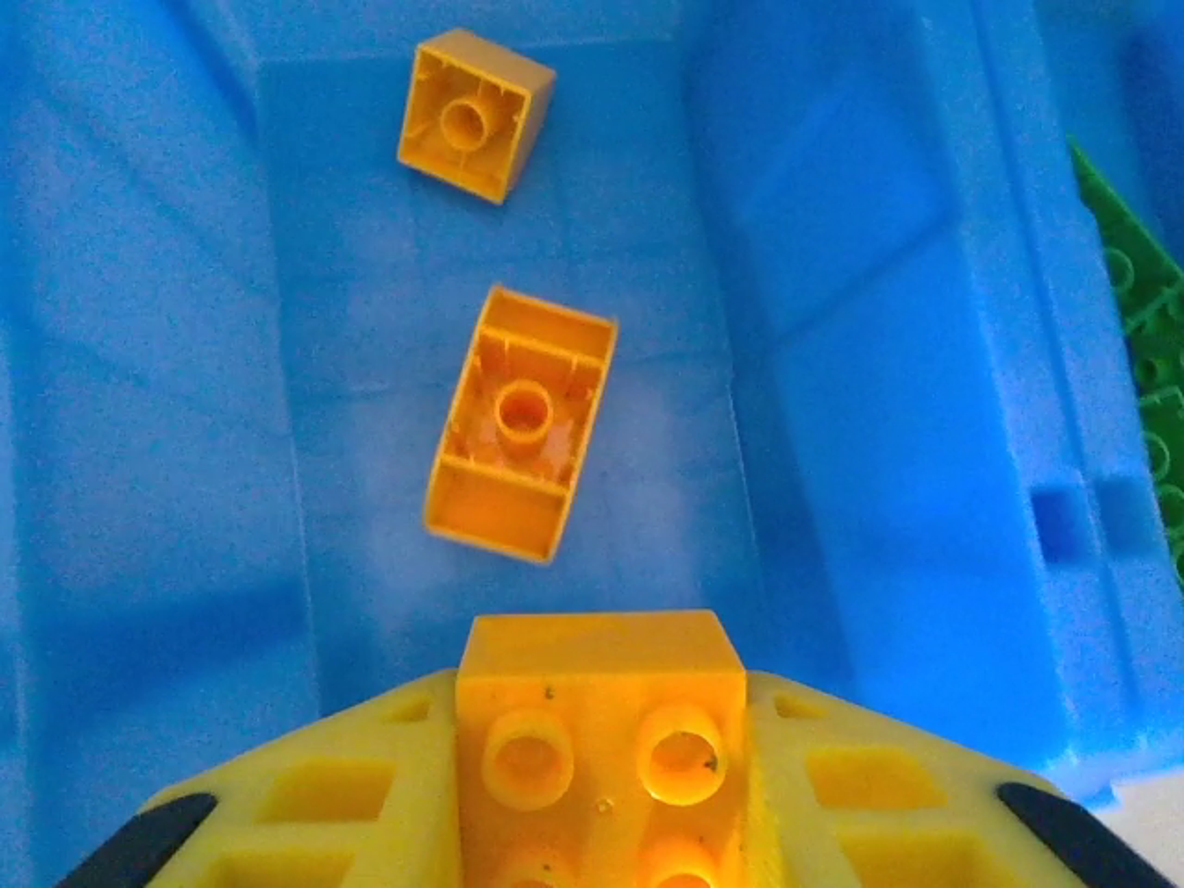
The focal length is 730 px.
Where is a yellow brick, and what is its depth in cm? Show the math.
Location: (478, 100)
Edge pixels: (440, 179), (497, 46)
Size in the image = sqrt((497 - 440)**2 + (179 - 46)**2) = 145 px
True size ~ 3.8 cm
Depth = focal length * true size / size in the image = 730 * 3.8 / 145 = 19.1 cm
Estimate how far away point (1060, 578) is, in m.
0.10
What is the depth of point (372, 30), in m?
0.20
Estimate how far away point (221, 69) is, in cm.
18.0
